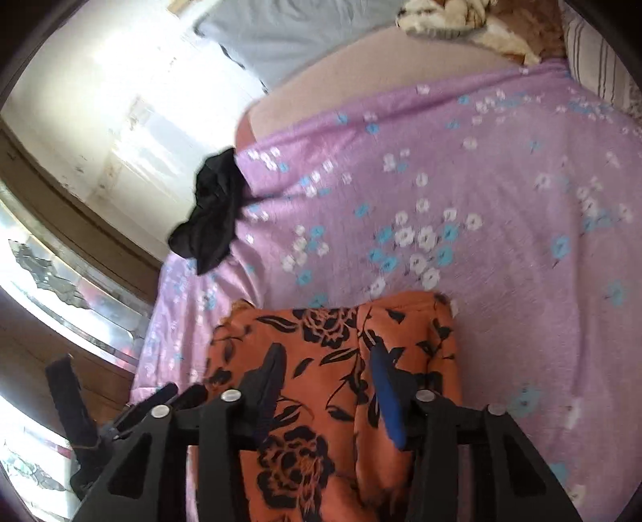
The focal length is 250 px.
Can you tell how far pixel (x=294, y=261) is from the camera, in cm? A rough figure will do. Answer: Roughly 35 cm from the viewpoint.
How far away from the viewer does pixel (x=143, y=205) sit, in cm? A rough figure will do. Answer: It's roughly 90 cm from the lens.
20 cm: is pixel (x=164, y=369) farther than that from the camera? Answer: Yes.
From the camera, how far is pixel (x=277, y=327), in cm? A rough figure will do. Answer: Around 23 cm.
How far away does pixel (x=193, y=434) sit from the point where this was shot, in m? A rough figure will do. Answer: Looks like 0.06 m.
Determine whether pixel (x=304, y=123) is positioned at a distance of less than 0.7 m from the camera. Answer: Yes.
